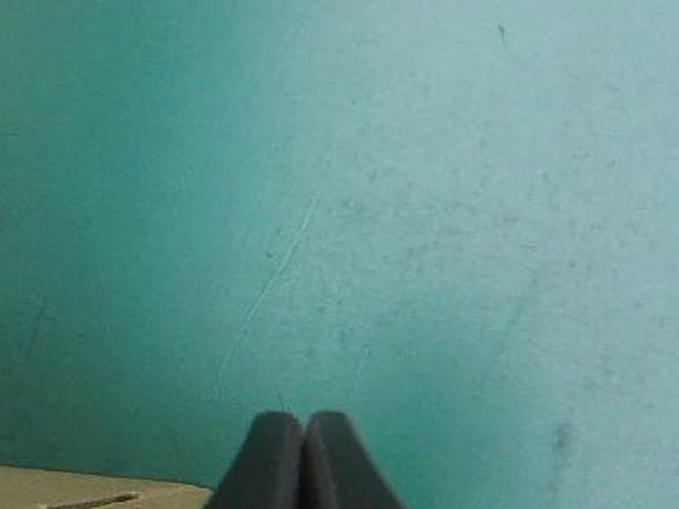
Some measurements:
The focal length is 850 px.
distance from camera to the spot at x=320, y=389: 30.2 cm.
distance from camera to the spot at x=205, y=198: 31.4 cm.
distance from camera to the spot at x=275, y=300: 30.7 cm.
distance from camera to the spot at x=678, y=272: 29.3 cm.
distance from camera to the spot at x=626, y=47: 30.2 cm.
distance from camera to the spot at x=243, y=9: 32.0 cm.
